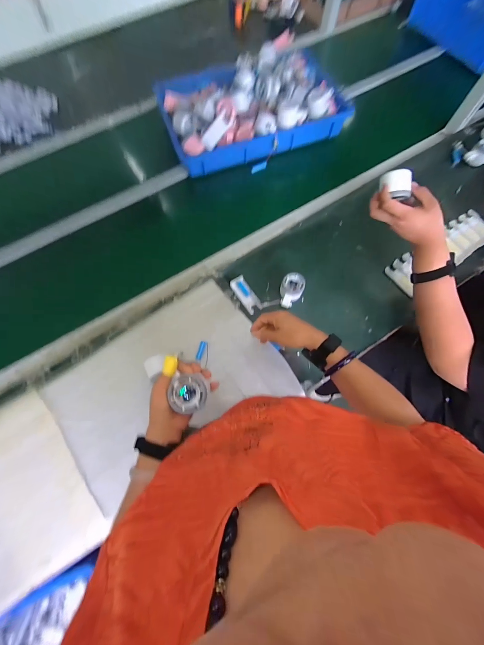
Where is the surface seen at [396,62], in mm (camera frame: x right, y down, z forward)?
(645, -1083, 1078)

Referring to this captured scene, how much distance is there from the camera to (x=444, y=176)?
824 mm

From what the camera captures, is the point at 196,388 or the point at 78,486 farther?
the point at 78,486

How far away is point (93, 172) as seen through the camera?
43.86 inches

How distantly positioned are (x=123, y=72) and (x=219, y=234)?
93.1 centimetres

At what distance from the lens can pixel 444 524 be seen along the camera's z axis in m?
0.182

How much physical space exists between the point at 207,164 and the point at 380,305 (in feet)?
2.126

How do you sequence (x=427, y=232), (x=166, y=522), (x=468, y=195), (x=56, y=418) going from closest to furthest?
(x=166, y=522)
(x=427, y=232)
(x=56, y=418)
(x=468, y=195)

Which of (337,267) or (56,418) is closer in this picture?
(56,418)

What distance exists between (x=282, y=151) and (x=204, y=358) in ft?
2.274

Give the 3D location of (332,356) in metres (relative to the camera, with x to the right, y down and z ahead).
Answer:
(0.156, 0.058, 0.449)

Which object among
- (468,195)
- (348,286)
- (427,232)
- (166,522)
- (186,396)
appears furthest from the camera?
(468,195)

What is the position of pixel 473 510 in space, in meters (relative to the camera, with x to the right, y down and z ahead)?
(0.156, 0.126, 0.176)

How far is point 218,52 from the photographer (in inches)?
45.39

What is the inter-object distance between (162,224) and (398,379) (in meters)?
0.847

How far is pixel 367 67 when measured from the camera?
43.92 inches

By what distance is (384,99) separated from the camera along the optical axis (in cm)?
97.8

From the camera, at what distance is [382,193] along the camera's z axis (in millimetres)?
556

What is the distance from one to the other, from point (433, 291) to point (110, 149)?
1.350 m

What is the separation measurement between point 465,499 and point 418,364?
66.5cm

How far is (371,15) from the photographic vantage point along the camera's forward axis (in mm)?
1047

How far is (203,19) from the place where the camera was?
3.523ft

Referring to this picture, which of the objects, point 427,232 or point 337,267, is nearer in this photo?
point 427,232
